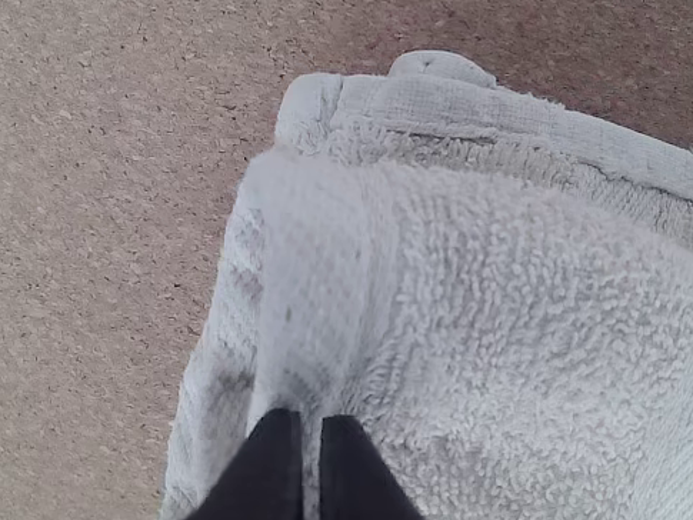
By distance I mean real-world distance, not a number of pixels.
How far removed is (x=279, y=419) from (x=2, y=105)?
111 mm

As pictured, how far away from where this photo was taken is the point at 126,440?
6.50 inches

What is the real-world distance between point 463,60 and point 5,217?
10.4 centimetres

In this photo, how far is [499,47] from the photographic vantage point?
157 mm

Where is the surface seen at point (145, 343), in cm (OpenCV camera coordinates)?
(-4.3, 1.8, 16.3)

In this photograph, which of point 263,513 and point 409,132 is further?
point 409,132

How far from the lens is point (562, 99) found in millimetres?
158

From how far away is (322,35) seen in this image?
0.157m

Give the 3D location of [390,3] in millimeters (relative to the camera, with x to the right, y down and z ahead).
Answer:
(9, -53, 156)

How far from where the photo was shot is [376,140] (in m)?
0.138

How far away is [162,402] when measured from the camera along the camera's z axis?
16.4cm

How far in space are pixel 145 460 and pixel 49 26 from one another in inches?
3.90

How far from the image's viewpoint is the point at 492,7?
0.511 feet

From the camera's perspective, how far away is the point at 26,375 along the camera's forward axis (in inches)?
6.45

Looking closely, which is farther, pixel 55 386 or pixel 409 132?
pixel 55 386

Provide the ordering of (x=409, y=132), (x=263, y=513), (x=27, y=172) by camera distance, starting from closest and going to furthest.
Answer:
(x=263, y=513) < (x=409, y=132) < (x=27, y=172)

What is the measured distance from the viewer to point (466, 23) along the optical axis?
15.6cm

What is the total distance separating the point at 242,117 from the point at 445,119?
0.043m

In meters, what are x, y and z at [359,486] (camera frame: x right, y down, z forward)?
(0.001, 0.021, 0.070)

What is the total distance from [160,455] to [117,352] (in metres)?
0.025

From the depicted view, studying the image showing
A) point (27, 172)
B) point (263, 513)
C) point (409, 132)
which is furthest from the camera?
point (27, 172)

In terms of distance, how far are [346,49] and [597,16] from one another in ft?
0.183
